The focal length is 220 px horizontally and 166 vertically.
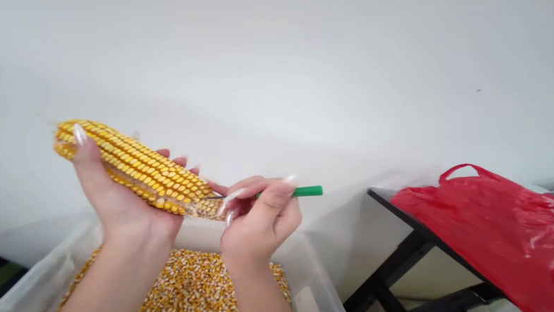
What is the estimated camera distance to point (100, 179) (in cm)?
14.8

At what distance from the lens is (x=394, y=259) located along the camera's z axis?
0.492 metres

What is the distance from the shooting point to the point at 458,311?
40.9 centimetres

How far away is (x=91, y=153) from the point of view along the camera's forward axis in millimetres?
149

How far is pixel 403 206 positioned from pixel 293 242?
30.9 cm

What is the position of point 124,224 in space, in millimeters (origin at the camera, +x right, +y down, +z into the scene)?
(-115, 69, 146)

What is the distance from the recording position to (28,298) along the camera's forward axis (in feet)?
0.745

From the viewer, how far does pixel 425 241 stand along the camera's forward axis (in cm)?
44.8

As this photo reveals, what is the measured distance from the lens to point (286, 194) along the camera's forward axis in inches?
6.37

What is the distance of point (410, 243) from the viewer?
466 mm

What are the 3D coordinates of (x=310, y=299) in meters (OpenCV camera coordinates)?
(0.066, 0.386, 0.439)

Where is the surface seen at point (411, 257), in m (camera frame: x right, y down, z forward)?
(0.261, 0.271, 0.472)

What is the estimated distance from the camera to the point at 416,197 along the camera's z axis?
0.395 m
